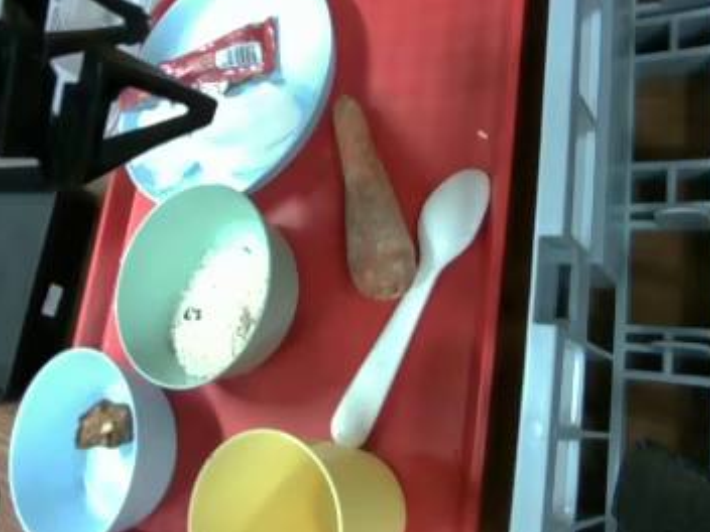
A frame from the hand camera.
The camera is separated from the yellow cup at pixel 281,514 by 31.7 cm.
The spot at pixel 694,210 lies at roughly 27.7 cm from the camera.
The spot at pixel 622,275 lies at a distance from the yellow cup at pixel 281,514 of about 19.1 cm.
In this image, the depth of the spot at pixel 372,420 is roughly 34.2 cm.
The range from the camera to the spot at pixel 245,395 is 39.0 cm.
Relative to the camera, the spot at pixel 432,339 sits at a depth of 34.1 cm.
